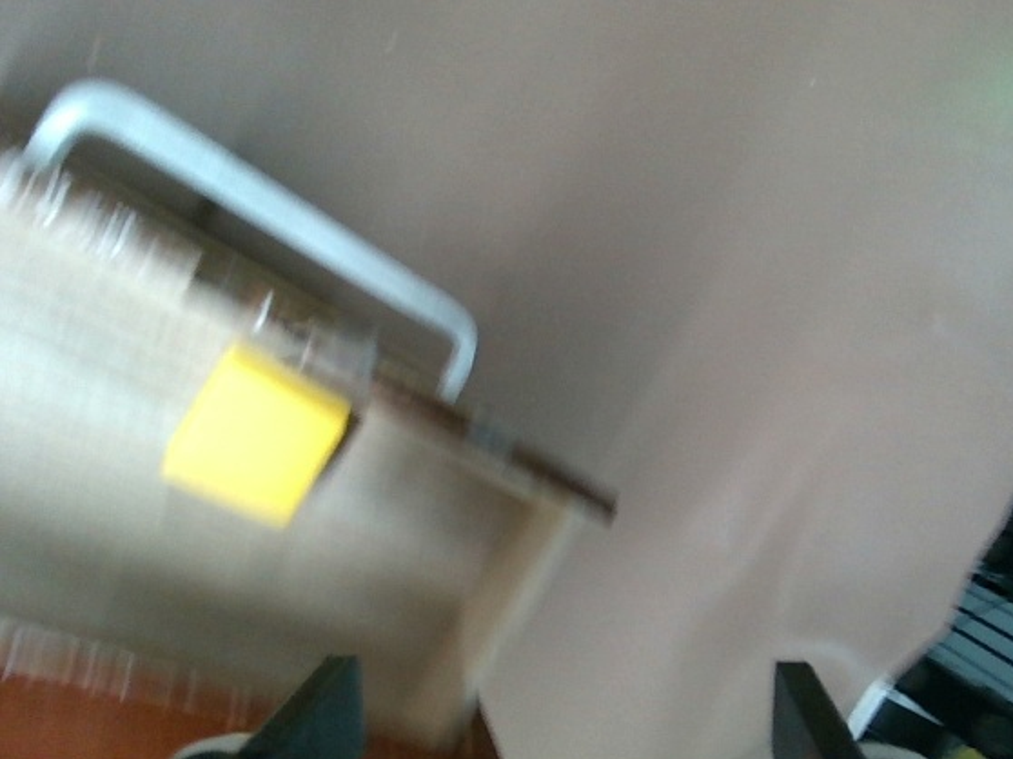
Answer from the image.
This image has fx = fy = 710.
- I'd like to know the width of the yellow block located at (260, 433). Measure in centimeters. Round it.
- My estimate is 6 cm.
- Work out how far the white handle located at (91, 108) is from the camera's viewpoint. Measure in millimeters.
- I'd say 333 mm.
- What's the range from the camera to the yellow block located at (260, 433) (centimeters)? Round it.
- Roughly 29 cm from the viewpoint.
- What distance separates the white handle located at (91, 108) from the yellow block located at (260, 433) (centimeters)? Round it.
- roughly 19 cm
